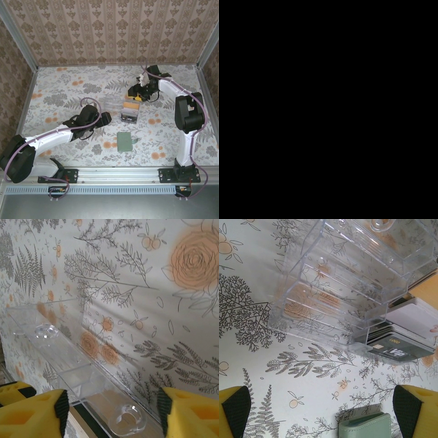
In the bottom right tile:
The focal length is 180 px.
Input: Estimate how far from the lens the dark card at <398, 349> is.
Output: 210 millimeters
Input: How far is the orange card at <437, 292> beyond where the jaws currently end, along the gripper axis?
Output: 103 millimeters
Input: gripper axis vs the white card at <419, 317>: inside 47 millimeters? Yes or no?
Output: No
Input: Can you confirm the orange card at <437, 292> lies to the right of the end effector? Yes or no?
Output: Yes
